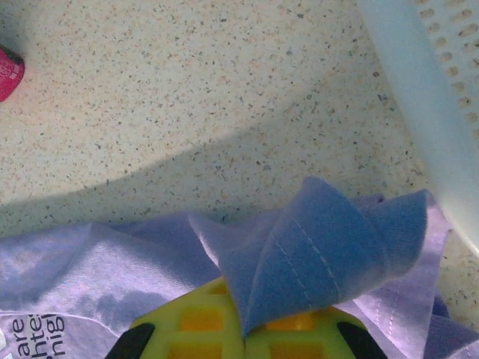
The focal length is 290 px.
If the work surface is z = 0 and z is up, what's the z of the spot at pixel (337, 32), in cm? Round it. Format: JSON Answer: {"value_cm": 0}
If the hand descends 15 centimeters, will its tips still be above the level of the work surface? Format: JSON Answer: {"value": false}
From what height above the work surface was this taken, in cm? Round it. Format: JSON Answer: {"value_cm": 20}
